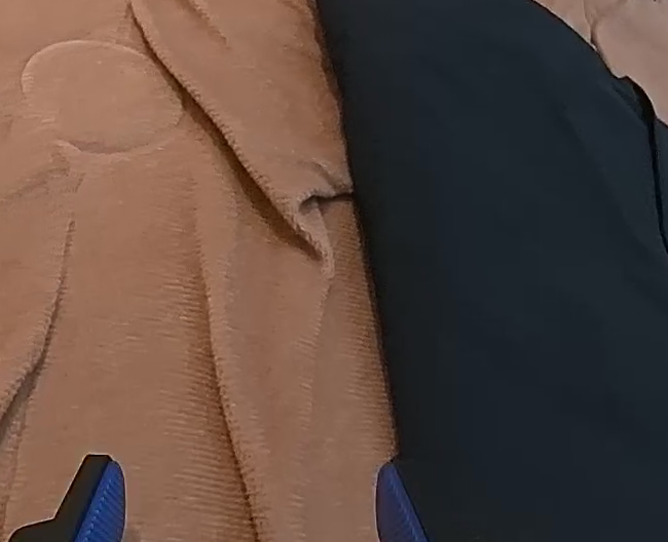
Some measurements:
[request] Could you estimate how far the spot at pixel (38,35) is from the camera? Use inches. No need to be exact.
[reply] 7 inches
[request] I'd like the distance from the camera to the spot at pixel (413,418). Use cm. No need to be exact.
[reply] 18 centimeters
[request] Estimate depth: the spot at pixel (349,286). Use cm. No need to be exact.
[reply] 20 centimeters
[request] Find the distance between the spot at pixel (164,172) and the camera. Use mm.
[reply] 181 millimeters
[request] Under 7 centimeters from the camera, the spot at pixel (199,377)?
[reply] no
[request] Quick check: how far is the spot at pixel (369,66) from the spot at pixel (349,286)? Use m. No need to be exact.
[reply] 0.09 meters
